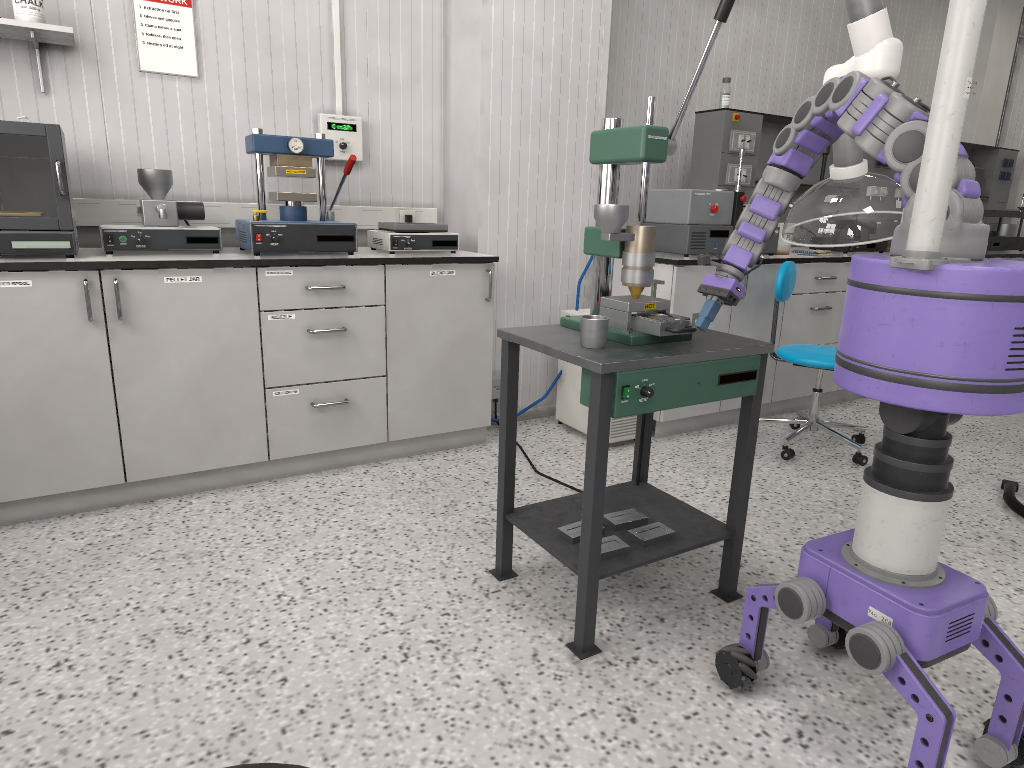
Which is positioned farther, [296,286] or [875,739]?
[296,286]

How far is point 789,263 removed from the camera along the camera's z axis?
3193mm

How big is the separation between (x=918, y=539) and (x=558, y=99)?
2650 millimetres

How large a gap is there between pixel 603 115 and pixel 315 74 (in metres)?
1.417

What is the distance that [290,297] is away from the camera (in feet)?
8.468

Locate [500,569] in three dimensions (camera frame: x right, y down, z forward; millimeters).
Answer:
(-36, 576, 2083)

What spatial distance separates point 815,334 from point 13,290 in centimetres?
370.7

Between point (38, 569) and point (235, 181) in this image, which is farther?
point (235, 181)

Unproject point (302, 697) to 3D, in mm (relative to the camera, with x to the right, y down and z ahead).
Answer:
(-488, 730, 1562)

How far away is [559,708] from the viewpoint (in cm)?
155.4

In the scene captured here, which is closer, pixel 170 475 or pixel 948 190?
pixel 948 190

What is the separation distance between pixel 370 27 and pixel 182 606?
2.611m

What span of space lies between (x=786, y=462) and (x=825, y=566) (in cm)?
177.8

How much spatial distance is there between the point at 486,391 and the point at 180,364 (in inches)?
51.09

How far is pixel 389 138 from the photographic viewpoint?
129.46 inches

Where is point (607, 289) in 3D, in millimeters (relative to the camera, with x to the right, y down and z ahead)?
(276, -274, 1943)

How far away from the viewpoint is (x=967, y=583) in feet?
4.529

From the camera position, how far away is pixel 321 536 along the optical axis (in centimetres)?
231.0

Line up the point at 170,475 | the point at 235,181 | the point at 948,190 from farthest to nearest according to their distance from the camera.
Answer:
the point at 235,181
the point at 170,475
the point at 948,190

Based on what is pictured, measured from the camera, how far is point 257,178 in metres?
2.706

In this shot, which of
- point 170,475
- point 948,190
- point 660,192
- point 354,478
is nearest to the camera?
point 948,190

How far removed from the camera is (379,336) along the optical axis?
280.5 centimetres

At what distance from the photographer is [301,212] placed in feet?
9.140
